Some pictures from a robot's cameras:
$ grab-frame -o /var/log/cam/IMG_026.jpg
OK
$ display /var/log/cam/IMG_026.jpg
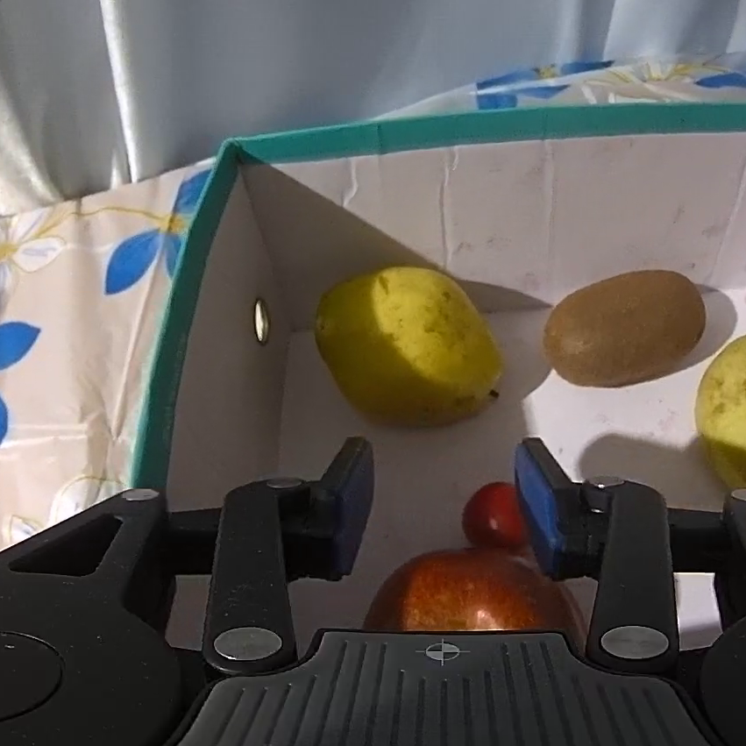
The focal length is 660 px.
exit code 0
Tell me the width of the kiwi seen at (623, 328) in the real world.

About 1.8 inches.

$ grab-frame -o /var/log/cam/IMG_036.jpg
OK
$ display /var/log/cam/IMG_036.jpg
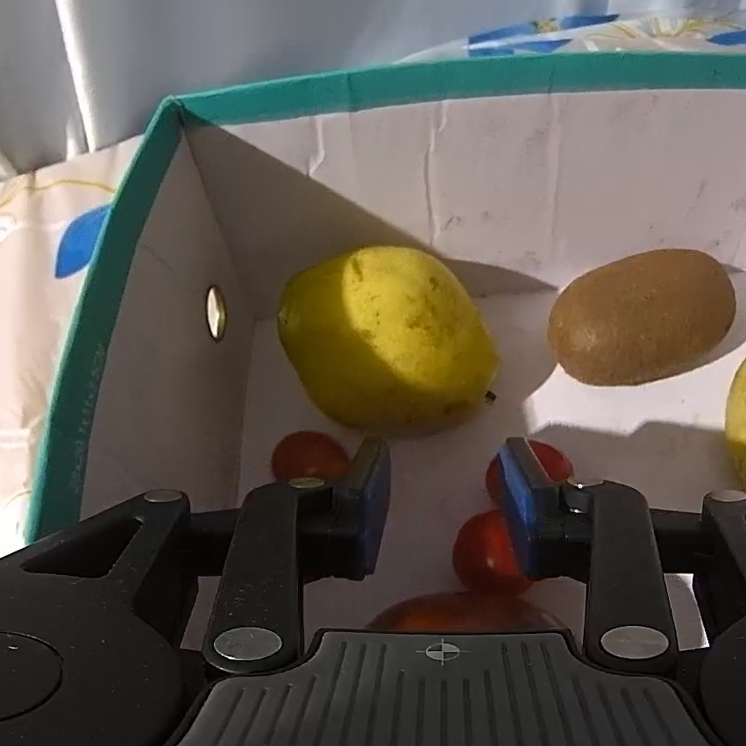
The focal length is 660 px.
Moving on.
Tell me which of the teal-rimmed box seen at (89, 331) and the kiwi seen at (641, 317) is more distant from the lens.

The kiwi.

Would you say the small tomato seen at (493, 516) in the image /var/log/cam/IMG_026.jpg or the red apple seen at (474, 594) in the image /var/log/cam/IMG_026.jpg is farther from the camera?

The small tomato.

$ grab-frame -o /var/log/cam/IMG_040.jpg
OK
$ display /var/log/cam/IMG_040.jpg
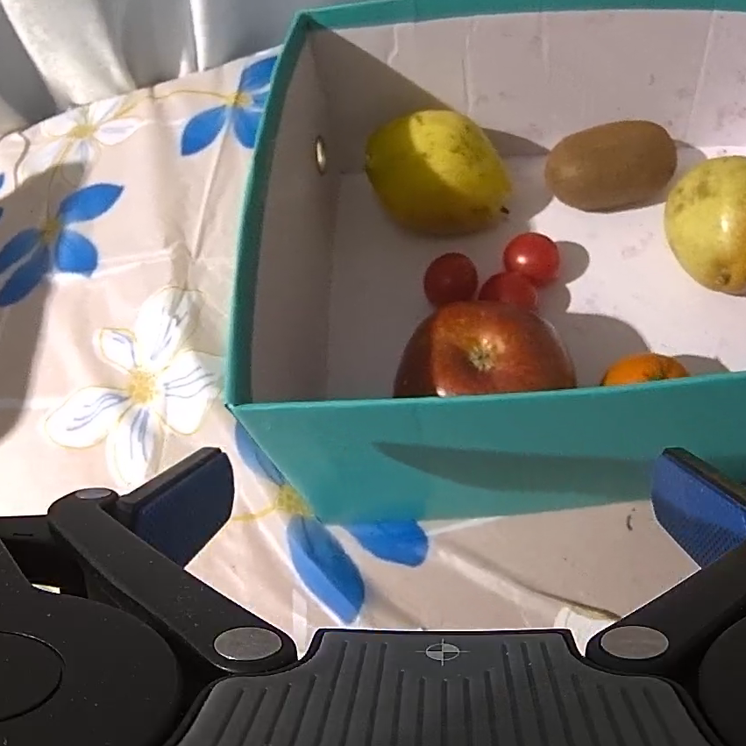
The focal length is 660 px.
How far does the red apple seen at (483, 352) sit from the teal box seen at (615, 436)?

About 2.5 inches.

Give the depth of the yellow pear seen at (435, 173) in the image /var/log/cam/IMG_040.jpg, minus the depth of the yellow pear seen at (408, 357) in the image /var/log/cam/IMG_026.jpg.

2.7 inches.

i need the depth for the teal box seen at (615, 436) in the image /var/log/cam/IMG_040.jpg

About 7.3 inches.

